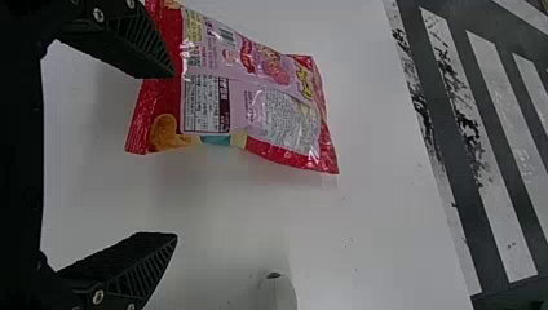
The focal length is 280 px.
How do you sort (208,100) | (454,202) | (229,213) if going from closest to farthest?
1. (208,100)
2. (229,213)
3. (454,202)

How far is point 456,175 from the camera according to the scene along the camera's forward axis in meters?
1.894

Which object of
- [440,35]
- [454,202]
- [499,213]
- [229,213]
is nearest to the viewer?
[229,213]

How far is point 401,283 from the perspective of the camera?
0.372m

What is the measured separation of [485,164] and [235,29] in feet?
7.887

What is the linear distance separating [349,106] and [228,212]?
260 mm

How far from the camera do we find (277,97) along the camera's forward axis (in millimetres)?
294

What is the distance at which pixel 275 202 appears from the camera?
323 mm

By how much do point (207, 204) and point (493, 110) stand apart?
303.4cm

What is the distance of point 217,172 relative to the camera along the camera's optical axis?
0.301 metres

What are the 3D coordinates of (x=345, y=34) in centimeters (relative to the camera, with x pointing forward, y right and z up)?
(50.0, 12.0, 21.4)

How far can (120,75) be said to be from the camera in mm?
285

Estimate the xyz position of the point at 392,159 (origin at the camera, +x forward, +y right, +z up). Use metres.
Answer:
(0.447, 0.182, -0.009)

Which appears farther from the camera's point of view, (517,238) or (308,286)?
(517,238)

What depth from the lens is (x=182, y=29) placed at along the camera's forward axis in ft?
0.874

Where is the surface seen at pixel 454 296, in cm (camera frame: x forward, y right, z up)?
(41.2, 26.1, -21.2)

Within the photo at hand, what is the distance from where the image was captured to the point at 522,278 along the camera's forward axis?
186.4 cm

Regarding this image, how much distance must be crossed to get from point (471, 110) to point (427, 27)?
0.806 meters

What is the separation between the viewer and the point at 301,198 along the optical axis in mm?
342

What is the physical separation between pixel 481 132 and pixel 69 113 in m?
2.735

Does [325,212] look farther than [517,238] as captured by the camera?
No

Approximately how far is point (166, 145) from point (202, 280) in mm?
130

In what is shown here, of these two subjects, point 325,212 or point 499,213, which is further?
point 499,213
